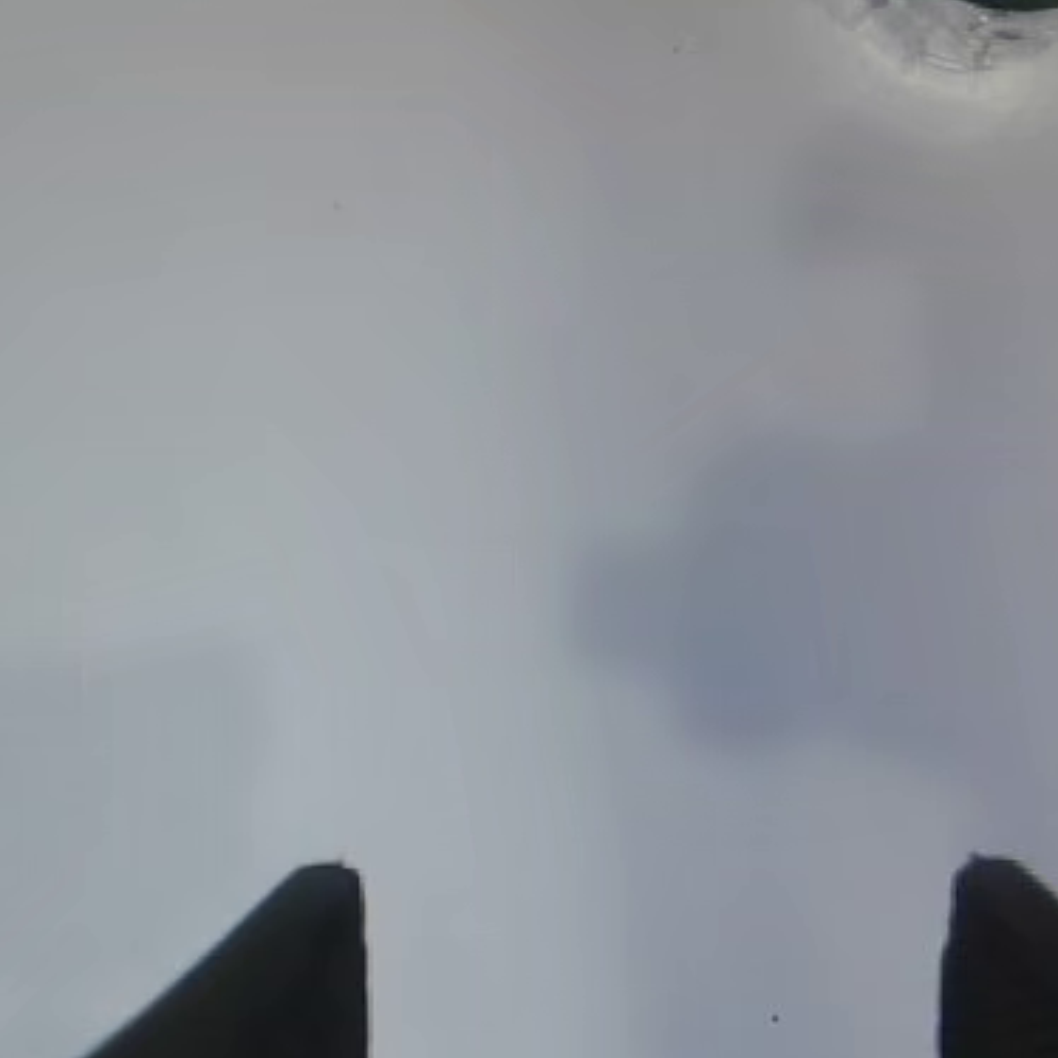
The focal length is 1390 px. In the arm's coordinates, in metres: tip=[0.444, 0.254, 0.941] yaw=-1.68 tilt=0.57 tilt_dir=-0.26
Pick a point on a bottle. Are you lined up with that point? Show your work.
Bottle: pixel (971, 18)
Going straight down, the gripper lands at: (561, 907)
Gap right in the image ≈ 0.083 m
Gap up in the image ≈ 0.190 m
Image right, in the arm's axes = (cos(yaw), sin(yaw)) = (cos(-1.68), sin(-1.68)) = (-0.109, -0.994)
Image up, in the arm's axes = (-sin(yaw), cos(yaw)) = (0.994, -0.109)
Move = gap right × image right + gap up × image up = 0.083 × (-0.109, -0.994) + 0.190 × (0.994, -0.109) = (0.180, -0.103) m
Goal = tip + move = (0.444, 0.254) + (0.180, -0.103) = (0.624, 0.151) m
Length of the move = √(0.180² + (-0.103)²) = 0.207 m
Lined up (within 0.02 m)? 0.207 ≥ 0.02, so no
